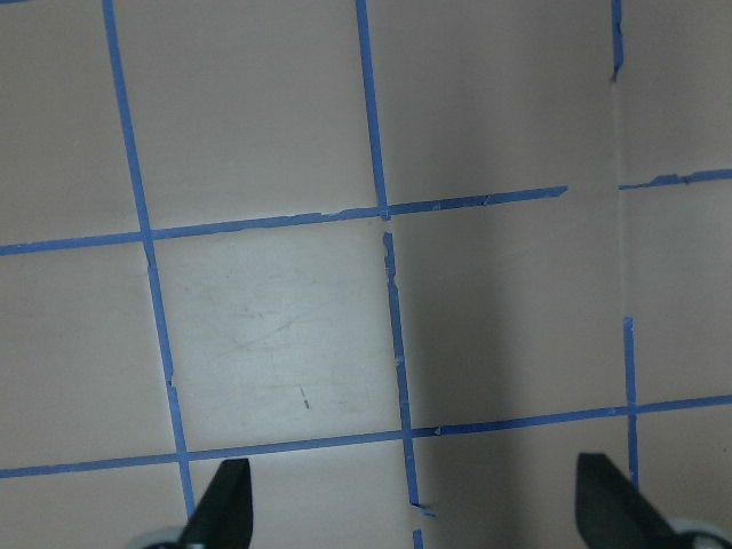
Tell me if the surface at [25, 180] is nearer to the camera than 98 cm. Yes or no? yes
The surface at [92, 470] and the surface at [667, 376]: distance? approximately 62.6 cm
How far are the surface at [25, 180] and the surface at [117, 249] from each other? approximately 11.2 cm
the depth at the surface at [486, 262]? approximately 54.6 cm
